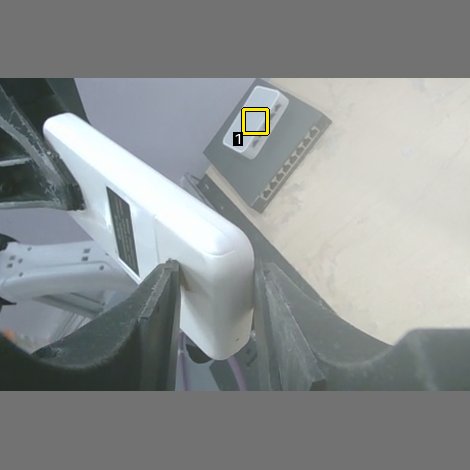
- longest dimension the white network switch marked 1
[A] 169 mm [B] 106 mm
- [B]
